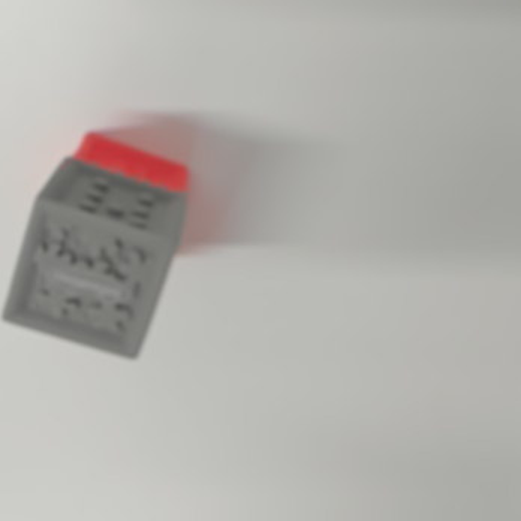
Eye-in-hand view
### i wonder if the grey cube at pixel column 105, row 231 is wider than 11 cm
No.

### Tell me the distance from the viewpoint to the grey cube at pixel column 105, row 231.
That's 28.6 cm.

